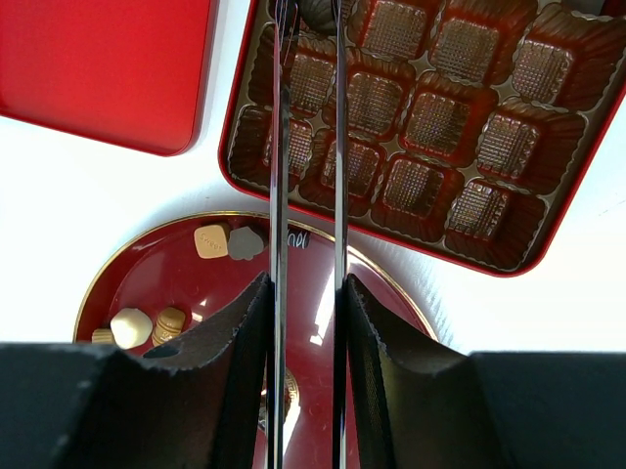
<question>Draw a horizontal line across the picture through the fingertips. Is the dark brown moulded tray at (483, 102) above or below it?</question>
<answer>Above</answer>
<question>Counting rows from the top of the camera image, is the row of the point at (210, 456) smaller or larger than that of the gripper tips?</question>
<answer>Larger</answer>
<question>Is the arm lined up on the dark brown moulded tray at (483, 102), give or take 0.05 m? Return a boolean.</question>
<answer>False</answer>
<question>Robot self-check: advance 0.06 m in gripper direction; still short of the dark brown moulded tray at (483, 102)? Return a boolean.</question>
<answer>True</answer>
